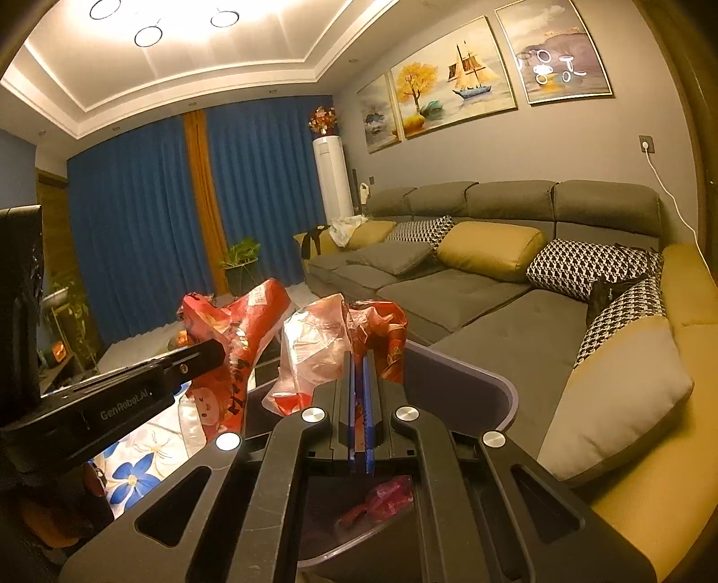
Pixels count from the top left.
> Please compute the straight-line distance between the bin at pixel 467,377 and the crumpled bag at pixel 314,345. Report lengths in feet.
About 0.6 ft.
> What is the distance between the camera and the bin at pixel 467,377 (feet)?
About 0.8 ft.
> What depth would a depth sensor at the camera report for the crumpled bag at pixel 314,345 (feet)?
About 0.4 ft.
